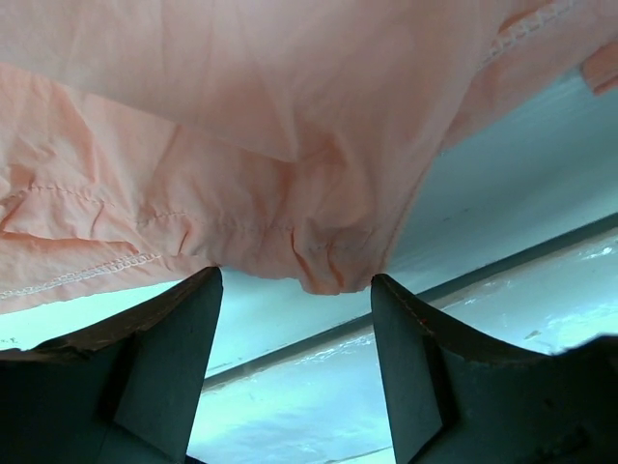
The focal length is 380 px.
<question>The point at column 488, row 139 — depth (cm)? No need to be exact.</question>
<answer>~12cm</answer>
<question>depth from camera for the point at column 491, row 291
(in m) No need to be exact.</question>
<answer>~0.16m</answer>
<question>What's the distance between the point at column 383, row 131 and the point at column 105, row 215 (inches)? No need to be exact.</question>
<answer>~4in</answer>
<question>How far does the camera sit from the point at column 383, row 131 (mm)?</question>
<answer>~108mm</answer>
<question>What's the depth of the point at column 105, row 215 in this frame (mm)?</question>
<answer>~135mm</answer>
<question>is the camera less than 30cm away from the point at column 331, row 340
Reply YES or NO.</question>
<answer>YES</answer>
